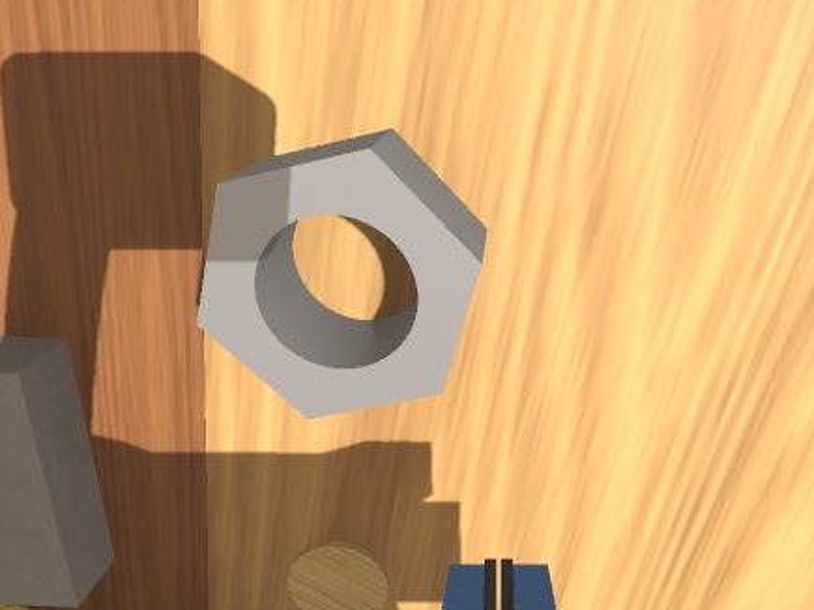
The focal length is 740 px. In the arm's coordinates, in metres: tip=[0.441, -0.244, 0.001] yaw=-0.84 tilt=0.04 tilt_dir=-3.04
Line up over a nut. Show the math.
Nut: pixel (302, 328)
Where the gripper would land: (505, 419)
Offset right in the picture ≈ -0.033 m
Offset up in the picture ≈ 0.023 m
Picture right, in the arm's axes = (cos(yaw), sin(yaw)) = (cos(-0.84), sin(-0.84)) = (0.667, -0.745)
Picture up, in the arm's axes = (-sin(yaw), cos(yaw)) = (0.745, 0.667)
Move = offset right × picture right + offset up × picture up = -0.033 × (0.667, -0.745) + 0.023 × (0.745, 0.667) = (-0.005, 0.040) m
Target = tip + move = (0.441, -0.244) + (-0.005, 0.040) = (0.436, -0.204) m
Length of the move = √((-0.005)² + 0.040²) = 0.040 m
Lined up to begin with (within 0.02 m)? 0.040 ≥ 0.02, so no
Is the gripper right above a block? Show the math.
Block: pixel (4, 472)
Where the gripper would land: (505, 419)
Offset right in the picture ≈ -0.088 m
Offset up in the picture ≈ -0.004 m
Picture right, in the arm's axes = (cos(yaw), sin(yaw)) = (cos(-0.84), sin(-0.84)) = (0.667, -0.745)
Picture up, in the arm's axes = (-sin(yaw), cos(yaw)) = (0.745, 0.667)
Move = offset right × picture right + offset up × picture up = -0.088 × (0.667, -0.745) + (-0.004) × (0.745, 0.667) = (-0.062, 0.063) m
Target = tip + move = (0.441, -0.244) + (-0.062, 0.063) = (0.379, -0.181) m
Length of the move = √((-0.062)² + 0.063²) = 0.088 m
Lined up (within 0.02 m)? 0.088 ≥ 0.02, so no
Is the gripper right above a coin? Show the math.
Coin: pixel (337, 582)
Where the gripper would land: (505, 419)
Offset right in the picture ≈ -0.035 m
Offset up in the picture ≈ -0.039 m
Picture right, in the arm's axes = (cos(yaw), sin(yaw)) = (cos(-0.84), sin(-0.84)) = (0.667, -0.745)
Picture up, in the arm's axes = (-sin(yaw), cos(yaw)) = (0.745, 0.667)
Move = offset right × picture right + offset up × picture up = -0.035 × (0.667, -0.745) + (-0.039) × (0.745, 0.667) = (-0.052, 0.000) m
Target = tip + move = (0.441, -0.244) + (-0.052, 0.000) = (0.389, -0.244) m
Length of the move = √((-0.052)² + 0.000²) = 0.052 m
Lined up (within 0.02 m)? 0.052 ≥ 0.02, so no
